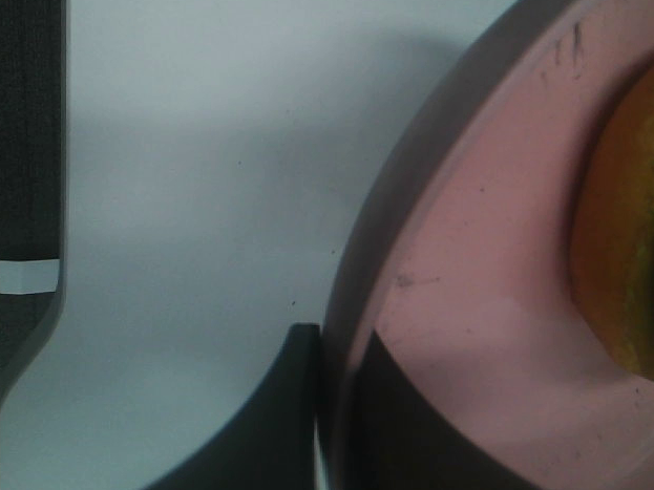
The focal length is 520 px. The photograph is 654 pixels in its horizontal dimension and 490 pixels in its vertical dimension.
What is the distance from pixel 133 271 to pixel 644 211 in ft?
0.608

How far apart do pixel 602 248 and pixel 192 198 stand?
0.518ft

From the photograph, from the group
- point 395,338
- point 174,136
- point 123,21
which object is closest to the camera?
point 395,338

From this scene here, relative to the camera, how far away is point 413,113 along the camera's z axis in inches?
10.53

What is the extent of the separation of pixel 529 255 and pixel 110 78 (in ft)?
0.511

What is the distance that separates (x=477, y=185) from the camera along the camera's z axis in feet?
0.369

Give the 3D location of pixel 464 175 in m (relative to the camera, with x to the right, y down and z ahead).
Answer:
(0.029, -0.015, 0.110)

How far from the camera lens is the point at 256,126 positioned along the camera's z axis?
8.88 inches

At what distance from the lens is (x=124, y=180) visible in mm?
206

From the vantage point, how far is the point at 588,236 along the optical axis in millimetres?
128

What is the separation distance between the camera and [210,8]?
7.82 inches

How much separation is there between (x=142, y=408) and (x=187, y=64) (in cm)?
15.7

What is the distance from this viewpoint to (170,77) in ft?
0.657

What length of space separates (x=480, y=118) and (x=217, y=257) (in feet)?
0.585

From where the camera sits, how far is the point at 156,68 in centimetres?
19.7

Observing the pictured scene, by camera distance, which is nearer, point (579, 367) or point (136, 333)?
point (579, 367)

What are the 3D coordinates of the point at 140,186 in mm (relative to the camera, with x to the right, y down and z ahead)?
(-75, -24, 210)

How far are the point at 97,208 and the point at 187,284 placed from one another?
0.174 feet

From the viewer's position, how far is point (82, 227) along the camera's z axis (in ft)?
0.673

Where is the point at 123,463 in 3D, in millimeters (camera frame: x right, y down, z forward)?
(-97, 103, 256)

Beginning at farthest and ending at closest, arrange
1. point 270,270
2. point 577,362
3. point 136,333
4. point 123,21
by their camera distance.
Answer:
point 270,270 > point 136,333 > point 123,21 > point 577,362

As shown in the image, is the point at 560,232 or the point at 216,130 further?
the point at 216,130

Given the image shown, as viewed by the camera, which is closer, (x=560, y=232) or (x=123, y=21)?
(x=560, y=232)
